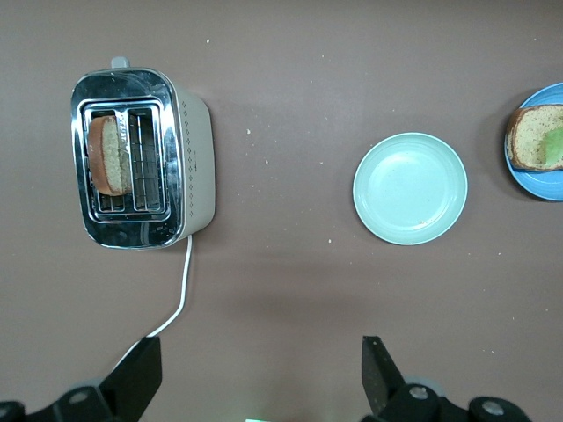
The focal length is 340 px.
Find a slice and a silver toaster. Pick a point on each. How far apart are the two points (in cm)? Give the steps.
Slice: at (108, 156), depth ≈ 42.9 cm
Silver toaster: at (163, 120), depth ≈ 45.2 cm
Difference in the image plane ≈ 8.0 cm
Depth difference = 45.2 - 42.9 = 2.3 cm
Distance = sqrt(difference in the image plane^2 + depth difference^2) = sqrt(8.0^2 + 2.3^2) = 8.3 cm
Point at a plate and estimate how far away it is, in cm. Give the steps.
Pixel: (409, 189)
Opposite edges: (353, 188), (467, 188)
Apparent size = 467 - 353 = 114 px
Actual size ≈ 19.8 cm
Depth = focal length * actual size / apparent size = 340 * 19.8 / 114 = 59.1 cm
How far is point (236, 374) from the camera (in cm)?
68.7
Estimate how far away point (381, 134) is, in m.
0.611
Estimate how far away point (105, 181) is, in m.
0.428
